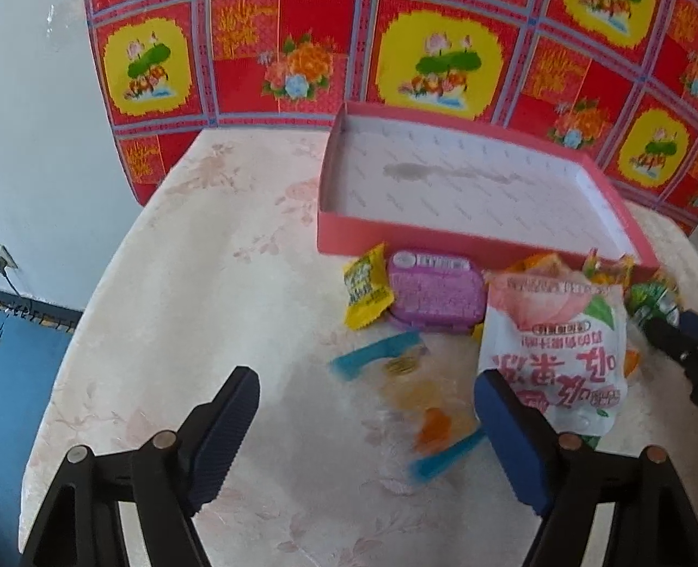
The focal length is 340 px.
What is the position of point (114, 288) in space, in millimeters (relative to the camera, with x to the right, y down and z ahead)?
(-147, 3, 171)

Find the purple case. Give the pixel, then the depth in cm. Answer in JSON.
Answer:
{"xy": [436, 293], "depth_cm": 17.1}

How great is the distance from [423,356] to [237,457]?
104mm

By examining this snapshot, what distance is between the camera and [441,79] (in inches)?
10.17

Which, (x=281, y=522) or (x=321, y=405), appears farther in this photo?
(x=321, y=405)

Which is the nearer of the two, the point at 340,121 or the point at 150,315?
the point at 150,315

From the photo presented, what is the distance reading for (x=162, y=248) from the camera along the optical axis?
194 millimetres

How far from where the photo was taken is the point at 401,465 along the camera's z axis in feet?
0.429

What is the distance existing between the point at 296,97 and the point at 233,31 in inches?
3.66

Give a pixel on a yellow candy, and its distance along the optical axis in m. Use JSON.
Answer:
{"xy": [365, 287], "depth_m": 0.160}

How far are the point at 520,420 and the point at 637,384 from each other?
0.561 ft

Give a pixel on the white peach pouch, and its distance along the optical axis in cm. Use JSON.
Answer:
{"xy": [558, 352], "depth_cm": 11.5}

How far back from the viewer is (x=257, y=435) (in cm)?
13.5

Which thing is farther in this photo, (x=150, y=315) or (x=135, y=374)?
(x=150, y=315)

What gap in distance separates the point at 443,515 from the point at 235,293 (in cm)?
15.6

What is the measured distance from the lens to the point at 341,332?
171 millimetres

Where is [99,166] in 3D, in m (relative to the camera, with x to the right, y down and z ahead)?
(-0.344, -0.158, 0.342)

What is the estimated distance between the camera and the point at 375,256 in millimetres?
171

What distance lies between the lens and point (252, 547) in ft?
0.337

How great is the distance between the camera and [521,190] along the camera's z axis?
271 mm
